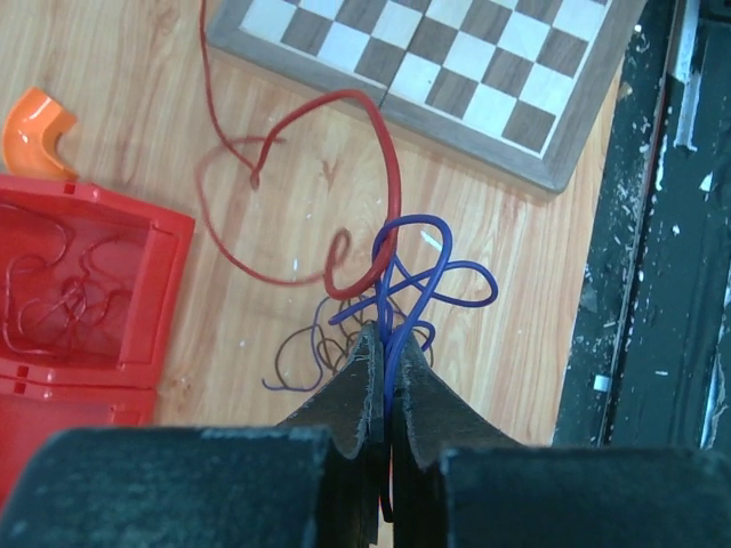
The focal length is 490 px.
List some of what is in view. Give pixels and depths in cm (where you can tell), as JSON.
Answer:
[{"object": "dark brown coil", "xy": [300, 360], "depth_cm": 36.8}, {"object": "red cable", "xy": [393, 174]}, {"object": "thin blue cable", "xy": [436, 275]}]

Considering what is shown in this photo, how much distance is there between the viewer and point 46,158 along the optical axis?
38.6 centimetres

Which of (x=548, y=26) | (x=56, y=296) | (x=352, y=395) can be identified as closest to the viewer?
(x=352, y=395)

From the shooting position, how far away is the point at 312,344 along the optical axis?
36.8cm

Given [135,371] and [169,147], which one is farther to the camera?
[169,147]

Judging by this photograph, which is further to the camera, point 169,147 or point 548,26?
point 169,147

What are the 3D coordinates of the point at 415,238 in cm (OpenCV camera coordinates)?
(3.8, -2.7, 37.0)

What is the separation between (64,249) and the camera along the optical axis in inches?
15.19

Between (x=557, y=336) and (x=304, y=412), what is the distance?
310mm

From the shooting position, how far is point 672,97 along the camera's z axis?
1.195 feet

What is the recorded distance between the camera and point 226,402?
369 mm

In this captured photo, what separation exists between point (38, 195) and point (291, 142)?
6.72 inches

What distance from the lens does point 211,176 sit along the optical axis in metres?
0.388

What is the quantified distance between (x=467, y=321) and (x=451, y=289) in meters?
0.026

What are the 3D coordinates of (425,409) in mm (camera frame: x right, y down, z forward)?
(10, 23, 85)

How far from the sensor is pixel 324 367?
0.366 m

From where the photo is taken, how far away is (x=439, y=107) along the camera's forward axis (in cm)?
35.3

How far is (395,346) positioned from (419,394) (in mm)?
28
